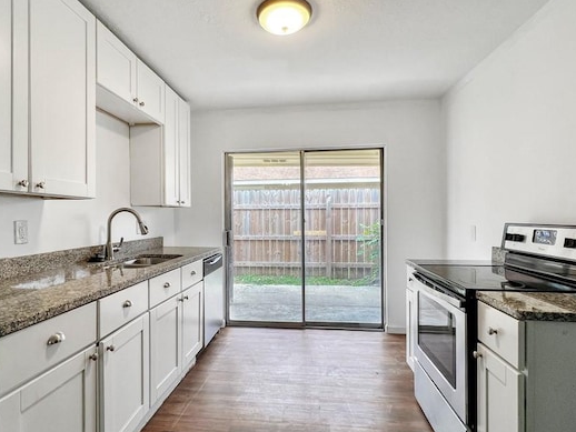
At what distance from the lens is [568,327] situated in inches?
47.4

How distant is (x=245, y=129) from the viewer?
3682mm

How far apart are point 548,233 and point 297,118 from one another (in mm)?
2489

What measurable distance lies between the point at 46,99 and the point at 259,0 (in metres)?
1.21

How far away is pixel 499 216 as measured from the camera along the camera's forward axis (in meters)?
2.49

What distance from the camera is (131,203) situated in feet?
9.33

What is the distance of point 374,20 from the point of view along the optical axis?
6.86ft

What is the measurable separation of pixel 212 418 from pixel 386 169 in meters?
2.76

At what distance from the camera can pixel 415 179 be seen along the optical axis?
3.54m

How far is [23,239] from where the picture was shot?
173cm

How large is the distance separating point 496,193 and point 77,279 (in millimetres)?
2770

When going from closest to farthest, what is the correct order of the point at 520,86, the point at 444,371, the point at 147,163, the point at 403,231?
the point at 444,371
the point at 520,86
the point at 147,163
the point at 403,231

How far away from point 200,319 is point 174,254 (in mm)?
585

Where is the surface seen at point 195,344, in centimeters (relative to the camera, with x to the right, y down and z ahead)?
(-74, 102, 257)

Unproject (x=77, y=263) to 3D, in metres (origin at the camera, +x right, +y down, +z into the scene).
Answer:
(-1.39, 0.32, 2.12)

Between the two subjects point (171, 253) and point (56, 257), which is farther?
point (171, 253)

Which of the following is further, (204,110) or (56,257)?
(204,110)

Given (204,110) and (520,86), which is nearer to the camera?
(520,86)

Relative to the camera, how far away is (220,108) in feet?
11.9

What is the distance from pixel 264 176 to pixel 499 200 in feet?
7.32

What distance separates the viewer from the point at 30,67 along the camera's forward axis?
146 cm

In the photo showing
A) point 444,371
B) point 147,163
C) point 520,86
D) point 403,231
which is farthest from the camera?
point 403,231

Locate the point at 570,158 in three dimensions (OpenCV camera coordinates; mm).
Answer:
(1458, -296, 1830)
